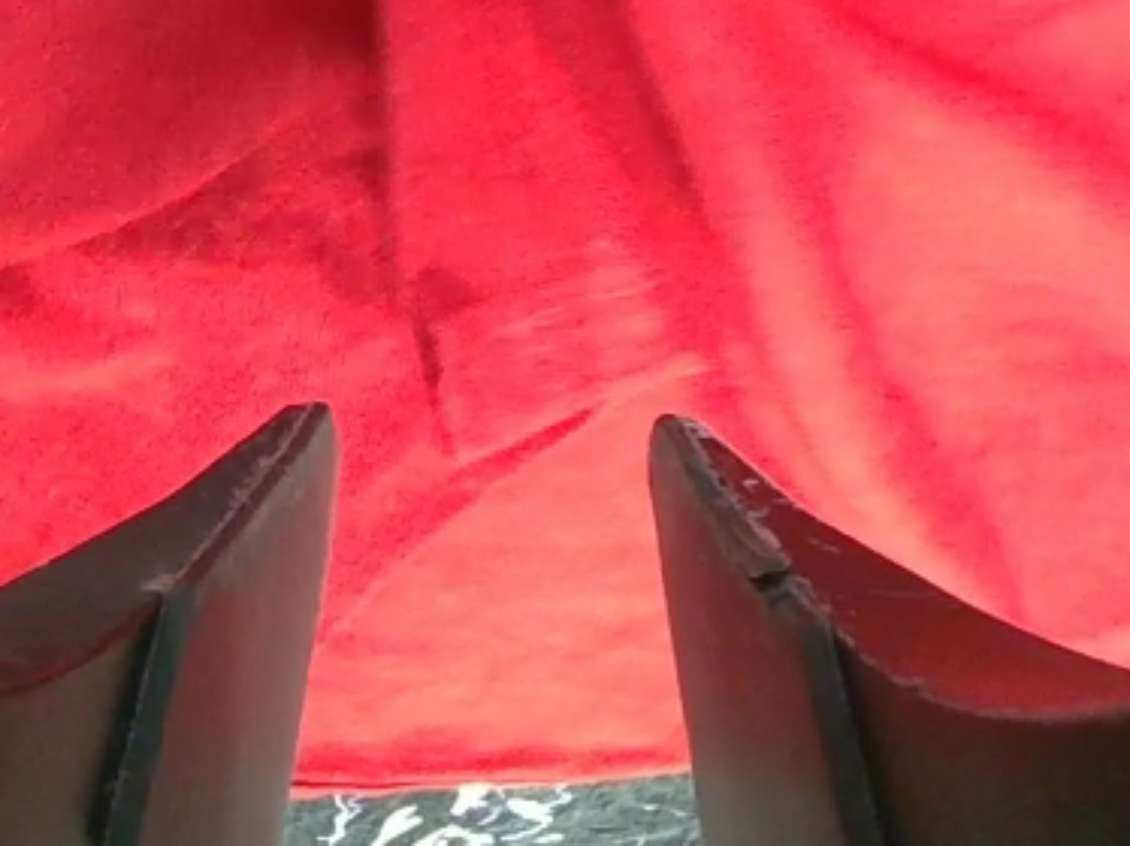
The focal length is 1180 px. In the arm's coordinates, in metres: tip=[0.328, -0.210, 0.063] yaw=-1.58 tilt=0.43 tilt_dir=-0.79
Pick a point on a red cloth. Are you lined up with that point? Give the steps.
Red cloth: pixel (859, 10)
Spot straight below the gripper: (405, 262)
Offset right in the picture ≈ 0.073 m
Offset up in the picture ≈ 0.036 m
Picture right, in the arm's axes = (cos(yaw), sin(yaw)) = (cos(-1.58), sin(-1.58)) = (-0.009, -1.000)
Picture up, in the arm's axes = (-sin(yaw), cos(yaw)) = (1.000, -0.009)
Move = offset right × picture right + offset up × picture up = 0.073 × (-0.009, -1.000) + 0.036 × (1.000, -0.009) = (0.035, -0.073) m
Target = tip + move = (0.328, -0.210) + (0.035, -0.073) = (0.363, -0.283) m
Distance to move = √(0.035² + (-0.073)²) = 0.081 m
Lined up (within 0.02 m)? 0.081 ≥ 0.02, so no
